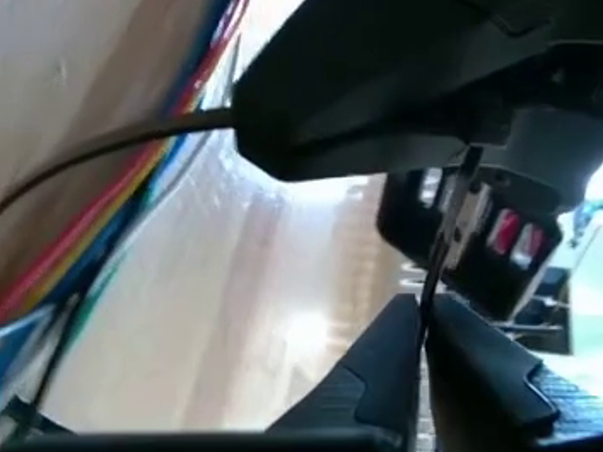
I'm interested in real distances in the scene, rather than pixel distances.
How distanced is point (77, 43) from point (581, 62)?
0.361 feet

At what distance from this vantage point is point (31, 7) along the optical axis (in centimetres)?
12.0

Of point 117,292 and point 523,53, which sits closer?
point 523,53

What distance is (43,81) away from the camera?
0.124m

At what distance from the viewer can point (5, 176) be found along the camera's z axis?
116mm

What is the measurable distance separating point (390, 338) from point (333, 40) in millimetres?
43

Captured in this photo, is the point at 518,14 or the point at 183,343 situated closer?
the point at 518,14

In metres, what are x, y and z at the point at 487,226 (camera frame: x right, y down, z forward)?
(0.057, 0.000, 0.164)

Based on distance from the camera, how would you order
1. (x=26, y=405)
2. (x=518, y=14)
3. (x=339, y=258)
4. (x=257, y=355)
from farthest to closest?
(x=339, y=258) > (x=257, y=355) > (x=26, y=405) > (x=518, y=14)

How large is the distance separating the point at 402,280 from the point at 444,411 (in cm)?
41.1

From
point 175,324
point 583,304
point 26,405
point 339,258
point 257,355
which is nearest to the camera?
point 26,405

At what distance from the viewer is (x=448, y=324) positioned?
86 mm

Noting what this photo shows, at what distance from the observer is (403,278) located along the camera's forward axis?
489 millimetres

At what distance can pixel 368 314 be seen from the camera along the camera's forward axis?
1.397 feet

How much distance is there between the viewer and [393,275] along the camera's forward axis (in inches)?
19.44

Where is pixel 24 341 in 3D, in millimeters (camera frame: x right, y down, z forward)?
(-56, 24, 122)

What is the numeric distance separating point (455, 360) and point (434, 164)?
0.112ft

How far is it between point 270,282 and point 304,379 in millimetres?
74

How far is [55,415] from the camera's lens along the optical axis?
0.131 meters

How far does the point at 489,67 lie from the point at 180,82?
0.111 metres

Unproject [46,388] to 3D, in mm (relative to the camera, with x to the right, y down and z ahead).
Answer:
(-55, 35, 128)

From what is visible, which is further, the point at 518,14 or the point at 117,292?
the point at 117,292

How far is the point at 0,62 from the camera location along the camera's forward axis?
0.114 m
